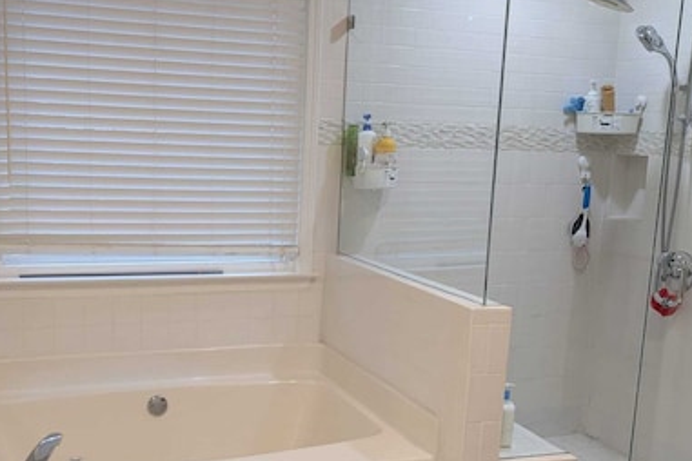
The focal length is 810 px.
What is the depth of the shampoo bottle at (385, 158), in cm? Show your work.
Edge pixels: (388, 124), (384, 187)
True size: about 25.1 cm
Apparent size = sqrt((388 - 384)^2 + (187 - 124)^2) = 63 px
Depth = focal length * true size / apparent size = 810 * 25.1 / 63 = 322.7 cm
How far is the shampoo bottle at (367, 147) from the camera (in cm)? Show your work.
Edge pixels: (368, 113), (365, 169)
True size: about 22.7 cm
Apparent size = sqrt((368 - 365)^2 + (169 - 113)^2) = 56 px
Depth = focal length * true size / apparent size = 810 * 22.7 / 56 = 328.3 cm
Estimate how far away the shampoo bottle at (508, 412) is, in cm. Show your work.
Edge pixels: (510, 383), (506, 449)
True size: about 22.2 cm
Apparent size = sqrt((510 - 506)^2 + (449 - 383)^2) = 66 px
Depth = focal length * true size / apparent size = 810 * 22.2 / 66 = 272.5 cm
